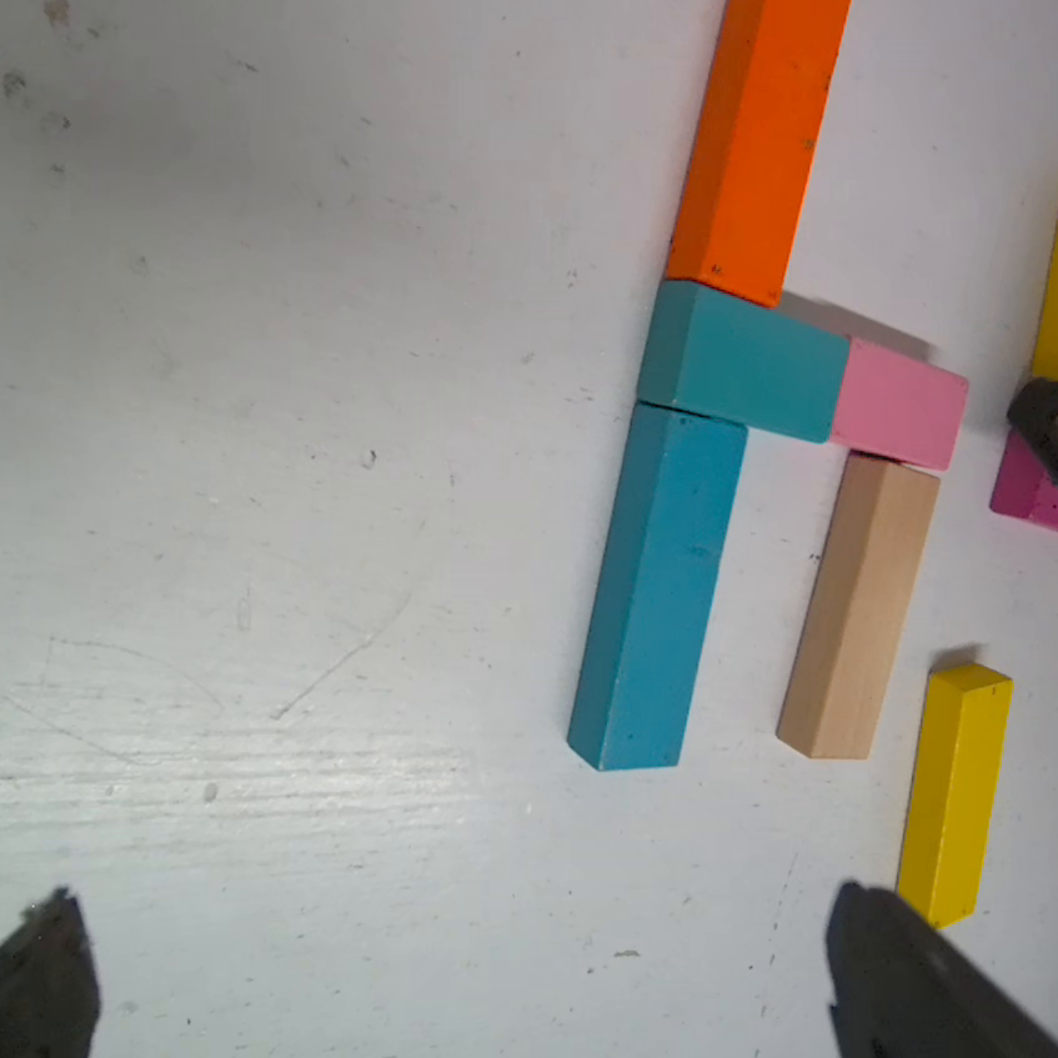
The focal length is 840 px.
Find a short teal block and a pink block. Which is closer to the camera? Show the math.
Short teal block: pixel (677, 487), depth ≈ 21.6 cm
Pink block: pixel (902, 399), depth ≈ 25.1 cm
Depths: 21.6 < 25.1
Closer: short teal block
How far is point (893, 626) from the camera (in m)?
0.264
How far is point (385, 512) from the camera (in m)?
0.190
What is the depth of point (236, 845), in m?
0.187
